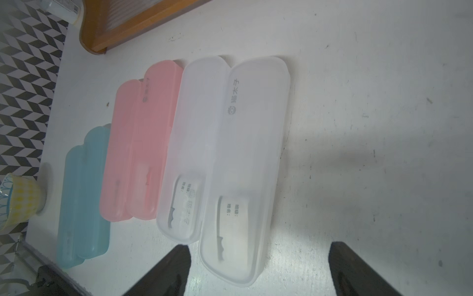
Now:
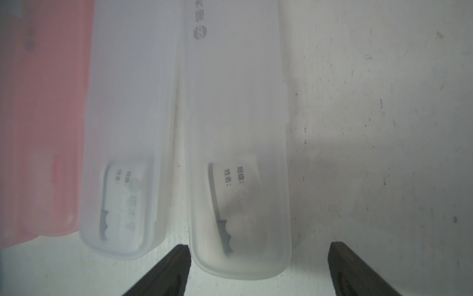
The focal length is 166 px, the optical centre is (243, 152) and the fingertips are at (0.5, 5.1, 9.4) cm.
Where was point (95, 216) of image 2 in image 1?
[167, 211]
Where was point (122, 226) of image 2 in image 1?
[181, 220]
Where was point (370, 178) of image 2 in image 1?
[361, 213]
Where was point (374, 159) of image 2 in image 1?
[366, 198]
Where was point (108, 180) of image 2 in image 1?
[177, 188]
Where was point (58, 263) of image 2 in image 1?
[140, 237]
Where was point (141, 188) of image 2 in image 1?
[195, 196]
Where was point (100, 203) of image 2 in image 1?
[170, 202]
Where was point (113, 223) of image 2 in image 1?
[176, 217]
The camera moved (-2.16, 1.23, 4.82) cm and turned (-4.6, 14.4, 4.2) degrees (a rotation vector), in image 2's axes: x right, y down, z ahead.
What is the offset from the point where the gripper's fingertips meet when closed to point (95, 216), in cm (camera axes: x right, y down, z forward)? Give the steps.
In image 1: (167, 211)
Lens distortion: small, but non-square pixels can throw off triangulation
Depth: about 13.7 cm
Right of the camera: about -12.3 cm
Down from the camera: about 5.0 cm
From the fingertips = (right, down, depth) - fingertips = (-12.3, 5.0, 13.7) - (0.5, 5.1, 9.4) = (-12.8, -0.1, 4.3) cm
If I closed now, would that point be between the fingertips? no
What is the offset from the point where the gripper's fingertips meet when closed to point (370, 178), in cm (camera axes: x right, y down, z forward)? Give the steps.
In image 1: (361, 213)
Lens distortion: small
With the camera's turn undone = (361, 213) rotated by (4.6, -14.4, -4.2) degrees = (308, 186)
Shift in x = 308 - 370 = -62 px
Pixels from centre = 308 - 243 = 65 px
Depth = (focal length * move right - pixels from centre * move ahead) / shift = (166 * (-2.16) - 65 * 4.82) / (-62) = (-358.56 - 313.3) / (-62) = -671.86 / (-62) = 10.8 cm
Right of the camera: about 8.2 cm
Down from the camera: about 1.5 cm
From the fingertips = (right, down, depth) - fingertips = (8.2, 1.5, 10.8) - (0.5, 5.1, 9.4) = (7.7, -3.6, 1.4) cm
If I closed now, would that point be between the fingertips? no
